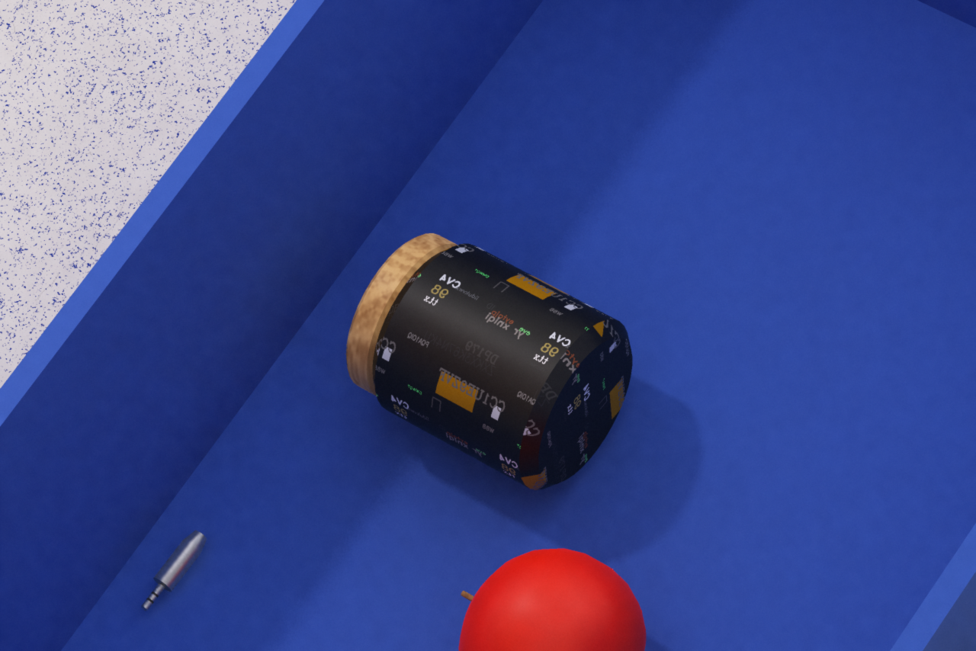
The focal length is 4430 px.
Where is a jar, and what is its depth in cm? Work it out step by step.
Pixel: (489, 359)
Opposite edges: (364, 293), (612, 425)
Span in the image = √((612 - 364)² + (425 - 293)²) = 281 px
Real span ≈ 12.6 cm
Depth = focal length · real span / span in the image = 4430 · 12.6 / 281 = 198.6 cm
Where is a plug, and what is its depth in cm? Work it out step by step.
Pixel: (176, 566)
Opposite edges: (143, 609), (201, 534)
Span in the image = √((201 - 143)² + (609 - 534)²) = 95 px
Real span ≈ 4.3 cm
Depth = focal length · real span / span in the image = 4430 · 4.3 / 95 = 200.5 cm
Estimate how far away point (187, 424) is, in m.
1.99
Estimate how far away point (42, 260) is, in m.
2.09
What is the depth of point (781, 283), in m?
2.01
